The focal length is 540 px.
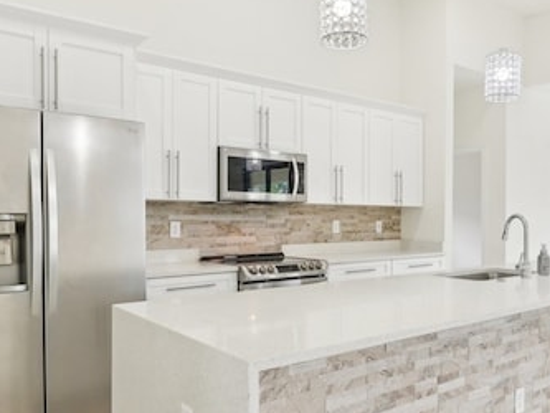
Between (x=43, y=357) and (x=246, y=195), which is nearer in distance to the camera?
(x=43, y=357)

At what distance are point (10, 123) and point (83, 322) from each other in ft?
3.50

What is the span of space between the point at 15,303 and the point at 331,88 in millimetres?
3253

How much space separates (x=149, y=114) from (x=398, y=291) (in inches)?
87.5

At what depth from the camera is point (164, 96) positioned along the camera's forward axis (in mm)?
3872

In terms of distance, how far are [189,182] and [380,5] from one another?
2915mm

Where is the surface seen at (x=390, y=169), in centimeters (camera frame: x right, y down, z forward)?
(112, -36, 511)

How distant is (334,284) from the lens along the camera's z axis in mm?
2603

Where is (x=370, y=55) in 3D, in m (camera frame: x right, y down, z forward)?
(0.98, -1.52, 5.41)

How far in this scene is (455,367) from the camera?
2203mm

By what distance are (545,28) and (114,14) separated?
4393 millimetres

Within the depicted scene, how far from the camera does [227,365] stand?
4.66 feet

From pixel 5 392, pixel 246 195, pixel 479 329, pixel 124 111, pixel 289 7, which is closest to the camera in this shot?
pixel 479 329

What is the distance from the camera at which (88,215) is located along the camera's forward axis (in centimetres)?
305

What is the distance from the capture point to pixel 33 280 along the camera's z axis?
2.88 m

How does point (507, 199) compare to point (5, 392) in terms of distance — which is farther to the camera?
point (507, 199)

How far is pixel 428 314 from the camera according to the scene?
71.6 inches

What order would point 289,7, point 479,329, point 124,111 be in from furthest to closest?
point 289,7, point 124,111, point 479,329

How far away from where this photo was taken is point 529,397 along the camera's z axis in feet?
8.28

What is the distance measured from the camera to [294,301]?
7.18 feet

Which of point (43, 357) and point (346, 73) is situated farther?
point (346, 73)

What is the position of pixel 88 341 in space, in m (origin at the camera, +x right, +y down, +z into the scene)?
(-0.97, 0.72, 3.03)

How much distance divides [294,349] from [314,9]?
4226 mm
